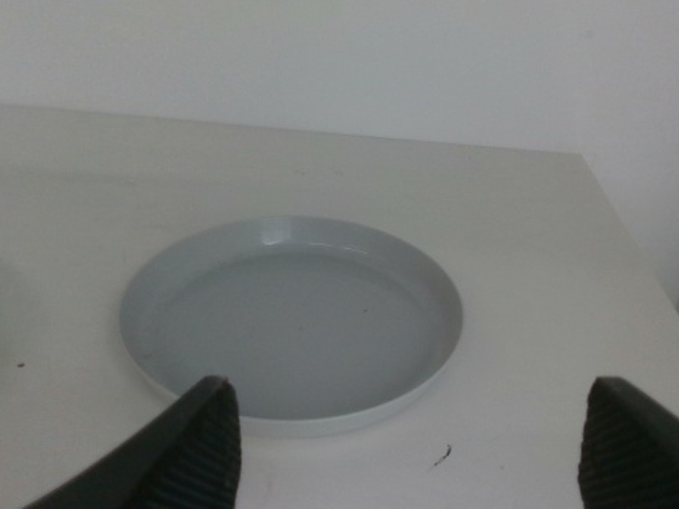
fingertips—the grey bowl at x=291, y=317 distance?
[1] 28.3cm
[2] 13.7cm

1

